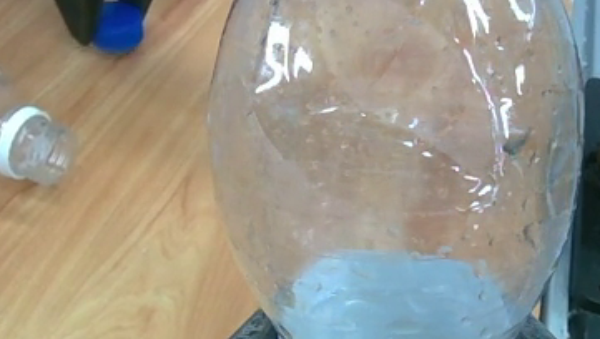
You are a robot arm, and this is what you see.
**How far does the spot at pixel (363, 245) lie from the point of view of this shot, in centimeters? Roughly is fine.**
~9 centimeters

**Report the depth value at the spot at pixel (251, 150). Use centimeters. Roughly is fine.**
~9 centimeters

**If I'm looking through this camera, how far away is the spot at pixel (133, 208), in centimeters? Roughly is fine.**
~35 centimeters

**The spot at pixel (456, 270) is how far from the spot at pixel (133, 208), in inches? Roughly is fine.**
~11 inches

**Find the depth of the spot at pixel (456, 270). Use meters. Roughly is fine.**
~0.09 meters

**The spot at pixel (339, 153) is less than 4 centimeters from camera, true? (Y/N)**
N

